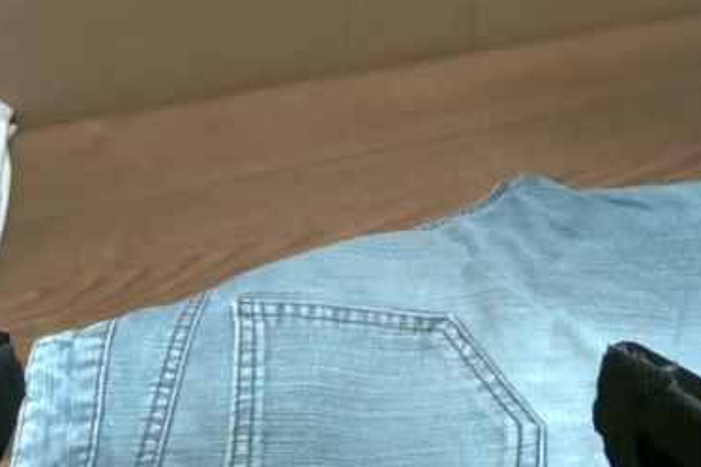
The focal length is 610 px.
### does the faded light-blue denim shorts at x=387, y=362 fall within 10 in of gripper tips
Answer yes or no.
yes

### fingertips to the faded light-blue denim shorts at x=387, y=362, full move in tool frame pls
1.4 in to the right, then 5.3 in down, then 5.3 in forward

